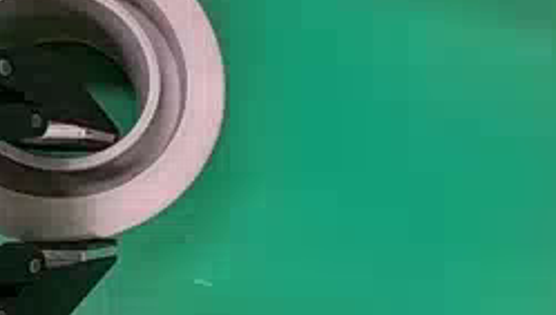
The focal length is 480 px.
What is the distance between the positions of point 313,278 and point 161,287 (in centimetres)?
7.7

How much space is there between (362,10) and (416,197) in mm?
107

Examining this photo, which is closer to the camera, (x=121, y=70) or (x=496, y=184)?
(x=121, y=70)

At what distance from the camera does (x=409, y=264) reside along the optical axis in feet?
0.885

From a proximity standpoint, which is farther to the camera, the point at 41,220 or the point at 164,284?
the point at 164,284

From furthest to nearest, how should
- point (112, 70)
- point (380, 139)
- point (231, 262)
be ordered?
point (380, 139) → point (231, 262) → point (112, 70)

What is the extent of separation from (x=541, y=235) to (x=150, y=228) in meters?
0.254

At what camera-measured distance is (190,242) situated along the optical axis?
0.224m

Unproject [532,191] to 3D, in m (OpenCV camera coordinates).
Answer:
(0.169, 0.022, 0.308)

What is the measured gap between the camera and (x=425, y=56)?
27.3 cm

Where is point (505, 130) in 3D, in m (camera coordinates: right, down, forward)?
(0.144, -0.017, 0.298)

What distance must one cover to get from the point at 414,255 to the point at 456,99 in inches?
3.78

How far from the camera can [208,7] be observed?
228mm

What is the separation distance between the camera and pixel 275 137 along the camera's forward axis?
0.240m

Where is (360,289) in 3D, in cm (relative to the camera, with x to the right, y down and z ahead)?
(4.5, 7.2, 25.7)

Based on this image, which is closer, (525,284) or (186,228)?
(186,228)

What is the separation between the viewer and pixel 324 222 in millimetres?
250

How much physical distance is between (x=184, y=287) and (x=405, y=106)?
0.498ft

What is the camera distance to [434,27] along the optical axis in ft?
0.905

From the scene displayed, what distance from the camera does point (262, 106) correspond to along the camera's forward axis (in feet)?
0.778

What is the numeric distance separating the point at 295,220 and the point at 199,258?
51 millimetres

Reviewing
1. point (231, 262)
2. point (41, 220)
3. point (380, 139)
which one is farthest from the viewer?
point (380, 139)

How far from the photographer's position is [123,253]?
21.5 centimetres
